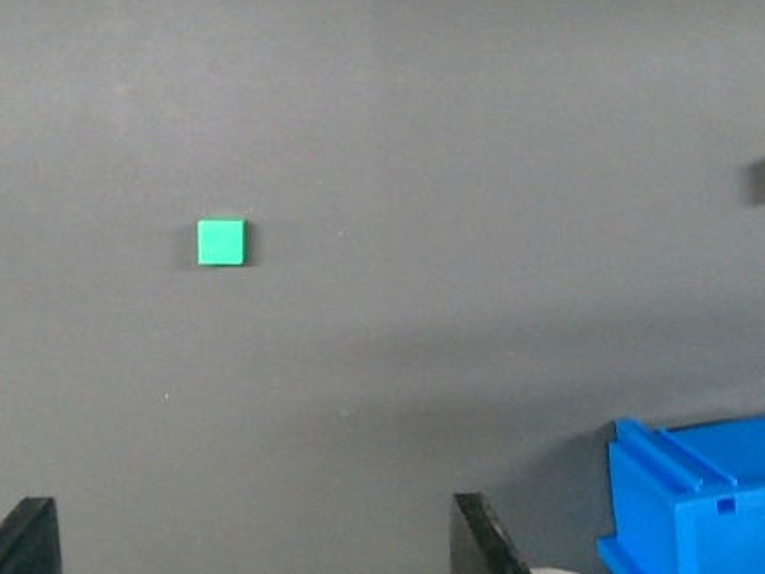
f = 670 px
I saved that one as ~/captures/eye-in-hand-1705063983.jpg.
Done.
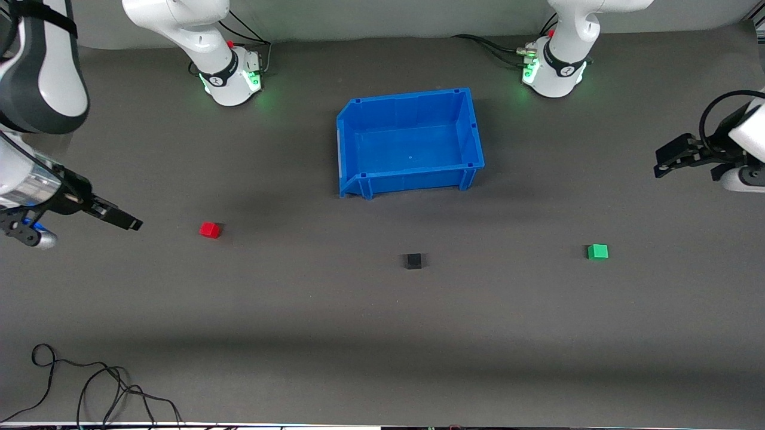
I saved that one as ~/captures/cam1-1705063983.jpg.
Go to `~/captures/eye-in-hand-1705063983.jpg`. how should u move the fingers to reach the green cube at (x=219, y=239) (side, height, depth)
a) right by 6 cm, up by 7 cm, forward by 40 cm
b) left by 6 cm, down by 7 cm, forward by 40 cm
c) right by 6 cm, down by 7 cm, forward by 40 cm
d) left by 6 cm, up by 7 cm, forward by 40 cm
d
